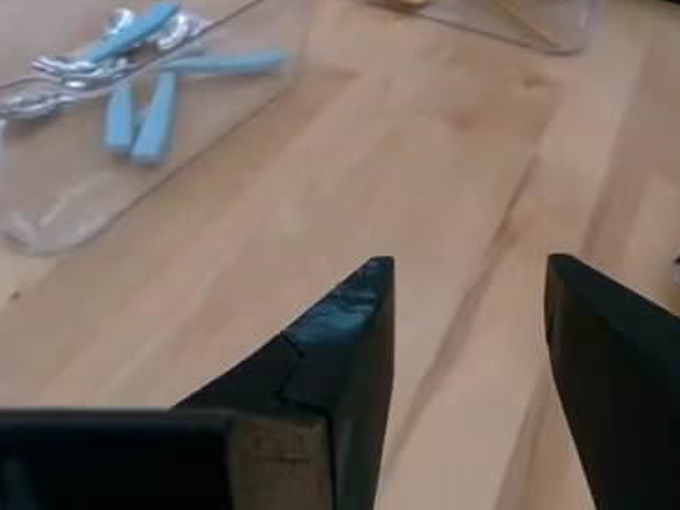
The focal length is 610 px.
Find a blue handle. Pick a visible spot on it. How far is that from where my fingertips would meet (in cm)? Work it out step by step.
Where the fingertips would meet: pixel (460, 285), depth ≈ 11.0 cm
Blue handle: pixel (148, 23), depth ≈ 44.5 cm
Ahead = object depth - fingertip depth = 44.5 - 11.0 = 33.5 cm
Right of the fingertips ≈ -19.9 cm
Down from the fingertips ≈ -13.4 cm
Distance = √(ahead² + right² + down²) = √(33.5² + (-19.9)² + (-13.4)²) = 41.2 cm
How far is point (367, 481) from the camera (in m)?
0.078
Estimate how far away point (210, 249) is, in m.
0.324
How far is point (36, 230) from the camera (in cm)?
31.9
